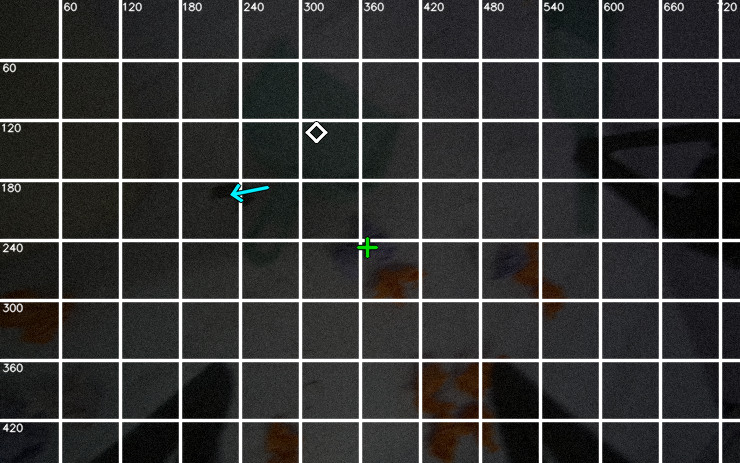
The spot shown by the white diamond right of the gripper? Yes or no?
no
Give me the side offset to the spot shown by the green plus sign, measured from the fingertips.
Close to 0.2in to the right.
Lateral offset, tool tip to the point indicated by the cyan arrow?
About 4.4in to the left, I think.
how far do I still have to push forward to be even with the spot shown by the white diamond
It's 8.4in.
